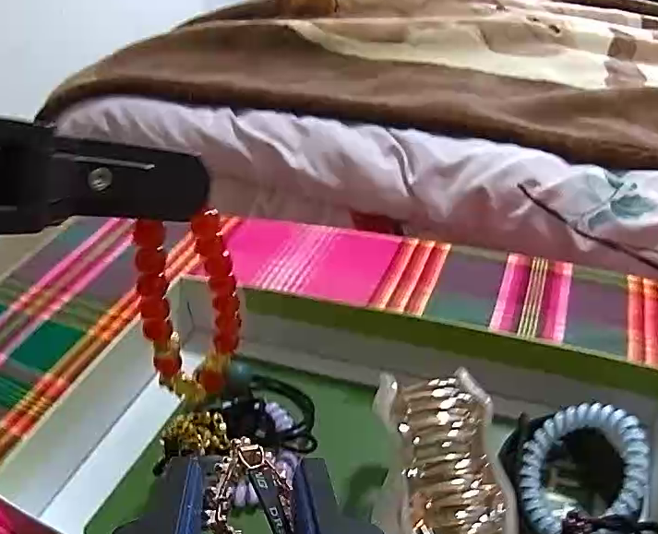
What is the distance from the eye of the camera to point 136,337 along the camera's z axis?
254mm

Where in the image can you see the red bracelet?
(186,306)

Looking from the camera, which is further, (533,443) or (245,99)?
(245,99)

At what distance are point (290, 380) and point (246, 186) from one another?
45.3cm

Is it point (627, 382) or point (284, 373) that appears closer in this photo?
point (627, 382)

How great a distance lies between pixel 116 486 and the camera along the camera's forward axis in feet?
0.70

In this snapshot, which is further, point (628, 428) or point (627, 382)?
point (627, 382)

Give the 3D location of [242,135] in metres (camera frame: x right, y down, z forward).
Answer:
(-0.100, -0.159, 0.662)

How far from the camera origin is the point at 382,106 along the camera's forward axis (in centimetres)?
66.3

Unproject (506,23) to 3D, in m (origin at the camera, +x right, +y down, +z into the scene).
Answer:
(0.339, -0.454, 0.954)

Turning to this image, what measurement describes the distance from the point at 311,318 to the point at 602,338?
15.3 cm

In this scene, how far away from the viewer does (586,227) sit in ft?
1.67

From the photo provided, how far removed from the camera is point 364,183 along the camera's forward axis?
60.8 centimetres

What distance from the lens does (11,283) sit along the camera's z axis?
0.36 meters

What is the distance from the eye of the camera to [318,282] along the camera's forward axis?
1.072 ft

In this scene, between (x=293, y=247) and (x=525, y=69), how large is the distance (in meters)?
0.64

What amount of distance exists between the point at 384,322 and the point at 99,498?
14.5cm

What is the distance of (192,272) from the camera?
1.136 ft

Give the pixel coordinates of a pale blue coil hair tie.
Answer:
(583,468)

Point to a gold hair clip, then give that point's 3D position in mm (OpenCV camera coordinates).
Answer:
(449, 481), at (38, 63, 160)
